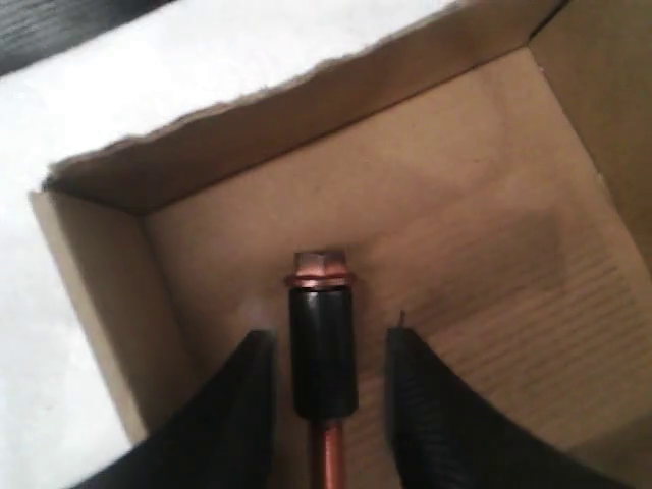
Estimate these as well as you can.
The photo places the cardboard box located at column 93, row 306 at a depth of ten centimetres.
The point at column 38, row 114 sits fifteen centimetres from the camera.
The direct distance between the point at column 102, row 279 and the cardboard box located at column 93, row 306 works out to one centimetre.
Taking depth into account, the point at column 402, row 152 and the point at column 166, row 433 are eleven centimetres apart.
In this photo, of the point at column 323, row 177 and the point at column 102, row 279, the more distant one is the point at column 323, row 177.
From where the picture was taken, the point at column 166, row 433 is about eight centimetres away.
